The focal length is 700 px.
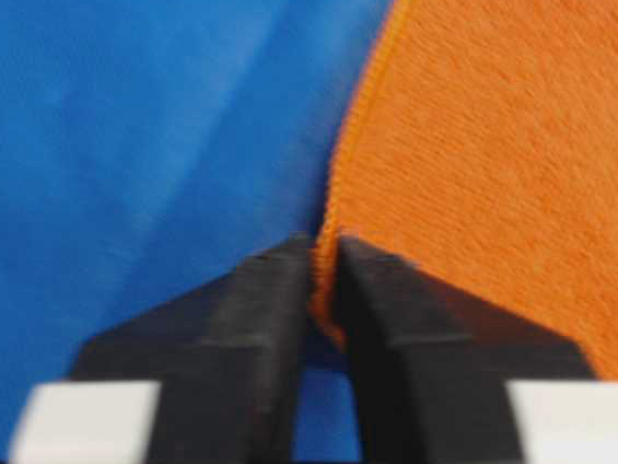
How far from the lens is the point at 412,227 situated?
0.181m

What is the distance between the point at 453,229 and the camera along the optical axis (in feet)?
0.596

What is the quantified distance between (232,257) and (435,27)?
0.274ft

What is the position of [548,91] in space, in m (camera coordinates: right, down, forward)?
(0.064, -0.038, 0.188)

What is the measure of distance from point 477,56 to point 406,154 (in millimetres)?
34

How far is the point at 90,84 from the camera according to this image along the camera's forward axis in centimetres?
17.7

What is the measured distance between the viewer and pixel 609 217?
0.185 meters

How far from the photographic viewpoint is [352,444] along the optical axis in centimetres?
16.3

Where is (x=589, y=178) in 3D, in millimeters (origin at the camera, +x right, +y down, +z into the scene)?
(74, -14, 186)

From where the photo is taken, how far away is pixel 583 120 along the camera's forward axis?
187mm

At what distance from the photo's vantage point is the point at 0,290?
0.158m

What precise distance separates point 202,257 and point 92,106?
49 millimetres

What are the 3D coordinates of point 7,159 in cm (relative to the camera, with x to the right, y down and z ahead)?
(-7.4, -1.8, 16.8)

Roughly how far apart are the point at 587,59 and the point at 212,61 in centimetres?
10.1

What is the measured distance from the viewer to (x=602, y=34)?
7.49 inches

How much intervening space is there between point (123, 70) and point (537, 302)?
12.3cm

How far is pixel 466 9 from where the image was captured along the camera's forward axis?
18.9 cm

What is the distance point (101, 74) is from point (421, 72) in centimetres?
8.4
